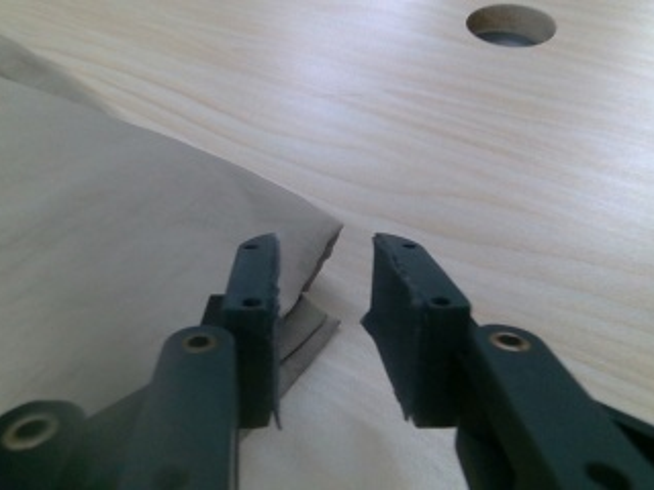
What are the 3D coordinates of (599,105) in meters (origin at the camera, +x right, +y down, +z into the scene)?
(0.132, -0.068, 0.228)

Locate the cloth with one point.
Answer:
(39,205)

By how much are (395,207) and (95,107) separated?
0.584ft

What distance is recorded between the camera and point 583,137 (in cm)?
21.4

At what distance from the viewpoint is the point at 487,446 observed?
0.067m

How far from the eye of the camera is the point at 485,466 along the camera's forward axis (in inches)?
2.63

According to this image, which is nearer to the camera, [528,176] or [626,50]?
[528,176]

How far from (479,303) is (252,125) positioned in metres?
0.138

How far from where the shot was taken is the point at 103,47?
27.8 cm

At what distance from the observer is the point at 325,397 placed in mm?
144

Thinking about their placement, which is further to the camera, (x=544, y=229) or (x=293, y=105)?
(x=293, y=105)

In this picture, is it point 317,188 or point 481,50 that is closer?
point 317,188

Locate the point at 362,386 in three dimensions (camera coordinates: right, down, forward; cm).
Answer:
(1.1, 4.6, 14.6)

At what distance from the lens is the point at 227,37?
278 millimetres

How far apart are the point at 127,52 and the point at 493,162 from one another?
23.0 cm

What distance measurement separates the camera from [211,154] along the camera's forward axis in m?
0.214

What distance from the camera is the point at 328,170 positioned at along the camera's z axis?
0.205m

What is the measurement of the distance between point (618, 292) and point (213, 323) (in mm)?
150
